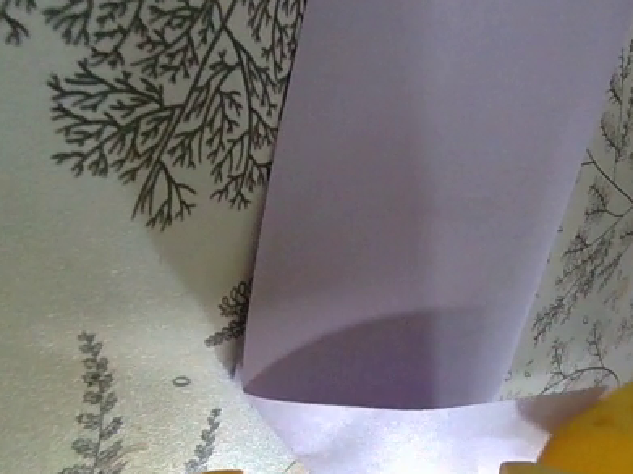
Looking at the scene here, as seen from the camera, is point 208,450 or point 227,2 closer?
point 227,2

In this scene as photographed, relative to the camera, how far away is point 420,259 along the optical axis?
0.414ft

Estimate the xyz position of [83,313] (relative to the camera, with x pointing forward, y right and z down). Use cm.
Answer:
(7.9, -2.8, 0.9)

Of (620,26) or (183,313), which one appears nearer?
(183,313)

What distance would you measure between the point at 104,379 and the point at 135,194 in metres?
0.03

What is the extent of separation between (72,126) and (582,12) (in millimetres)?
116

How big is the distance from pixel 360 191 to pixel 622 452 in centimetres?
8.7

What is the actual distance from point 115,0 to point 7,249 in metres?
0.03

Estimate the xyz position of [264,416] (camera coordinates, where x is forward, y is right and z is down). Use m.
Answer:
(0.109, -0.009, 0.031)

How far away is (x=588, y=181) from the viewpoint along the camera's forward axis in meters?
0.17

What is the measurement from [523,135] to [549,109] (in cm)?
1.1

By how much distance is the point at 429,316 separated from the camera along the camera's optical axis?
0.14 m

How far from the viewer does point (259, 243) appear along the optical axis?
0.312 feet

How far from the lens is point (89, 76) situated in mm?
70

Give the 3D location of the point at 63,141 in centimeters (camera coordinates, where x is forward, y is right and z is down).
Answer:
(7.1, -2.7, -1.0)

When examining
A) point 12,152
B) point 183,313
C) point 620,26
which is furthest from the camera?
point 620,26

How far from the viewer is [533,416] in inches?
5.67

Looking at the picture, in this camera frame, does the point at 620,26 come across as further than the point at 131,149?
Yes

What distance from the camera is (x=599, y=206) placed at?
0.606ft

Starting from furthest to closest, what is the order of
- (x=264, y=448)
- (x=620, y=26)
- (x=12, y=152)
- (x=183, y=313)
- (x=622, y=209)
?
1. (x=622, y=209)
2. (x=620, y=26)
3. (x=264, y=448)
4. (x=183, y=313)
5. (x=12, y=152)

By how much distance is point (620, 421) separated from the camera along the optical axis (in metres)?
0.14

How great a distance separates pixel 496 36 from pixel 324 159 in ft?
0.15

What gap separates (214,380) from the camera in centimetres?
9.8
